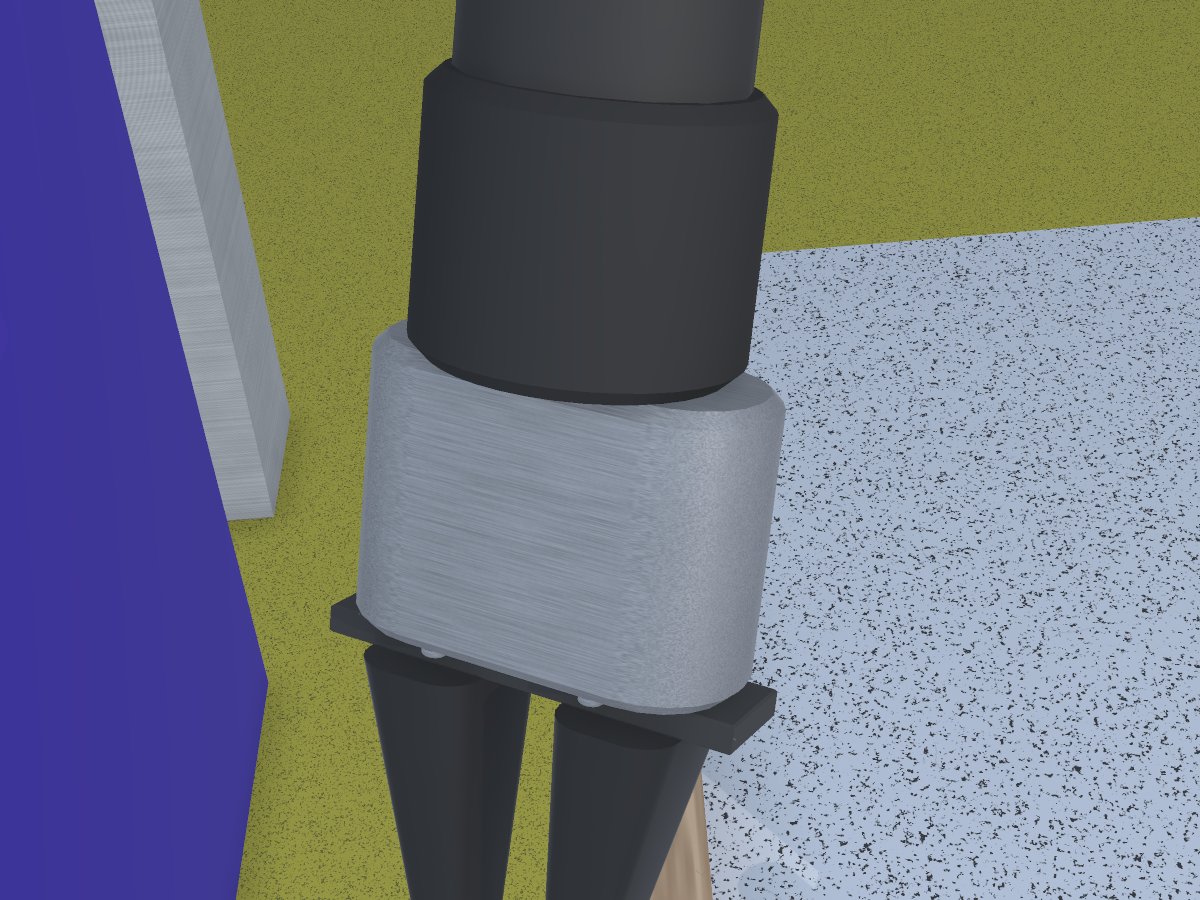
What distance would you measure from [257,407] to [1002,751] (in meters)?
1.42

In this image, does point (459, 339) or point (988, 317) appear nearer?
point (459, 339)

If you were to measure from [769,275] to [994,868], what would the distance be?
0.35 m

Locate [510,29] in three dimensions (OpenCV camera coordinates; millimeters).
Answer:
(-15, -70, 329)

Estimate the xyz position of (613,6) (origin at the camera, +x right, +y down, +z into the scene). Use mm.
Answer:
(2, -72, 323)

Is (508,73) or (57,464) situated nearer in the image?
(508,73)

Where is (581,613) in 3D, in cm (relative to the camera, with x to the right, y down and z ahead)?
(-0.3, 2.9, 35.7)

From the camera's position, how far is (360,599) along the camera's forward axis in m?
0.39

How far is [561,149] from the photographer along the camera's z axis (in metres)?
0.33

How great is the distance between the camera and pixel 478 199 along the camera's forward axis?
0.33 m

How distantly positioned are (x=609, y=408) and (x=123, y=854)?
3.505ft

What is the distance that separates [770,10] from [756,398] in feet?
8.52

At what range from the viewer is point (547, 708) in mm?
1793

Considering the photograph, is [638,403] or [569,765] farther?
[569,765]

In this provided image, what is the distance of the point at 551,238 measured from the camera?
33.0cm

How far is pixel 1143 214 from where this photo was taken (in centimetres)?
235.9

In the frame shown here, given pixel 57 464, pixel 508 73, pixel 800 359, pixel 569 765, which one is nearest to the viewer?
pixel 508 73

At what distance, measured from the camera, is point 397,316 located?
2.31 m

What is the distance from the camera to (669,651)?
0.35m

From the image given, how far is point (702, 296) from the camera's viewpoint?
0.34 m

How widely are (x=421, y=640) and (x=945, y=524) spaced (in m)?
0.42

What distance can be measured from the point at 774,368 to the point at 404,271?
1.58 metres

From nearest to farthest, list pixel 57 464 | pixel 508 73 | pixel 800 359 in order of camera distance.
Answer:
pixel 508 73 → pixel 800 359 → pixel 57 464
